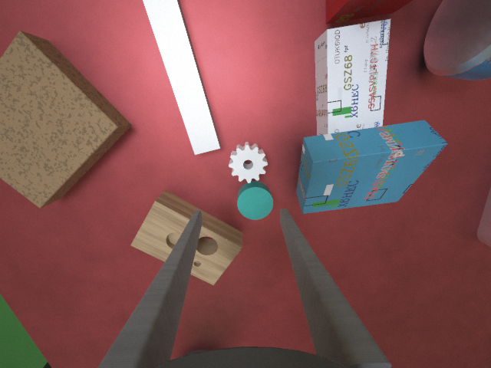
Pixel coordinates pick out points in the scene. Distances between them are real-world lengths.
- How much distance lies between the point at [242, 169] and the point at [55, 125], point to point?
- 17.9 cm.
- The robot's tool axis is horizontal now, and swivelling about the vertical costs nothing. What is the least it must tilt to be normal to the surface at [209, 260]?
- 90°.
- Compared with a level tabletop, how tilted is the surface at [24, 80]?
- 0°.
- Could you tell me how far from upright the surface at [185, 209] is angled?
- 0°.
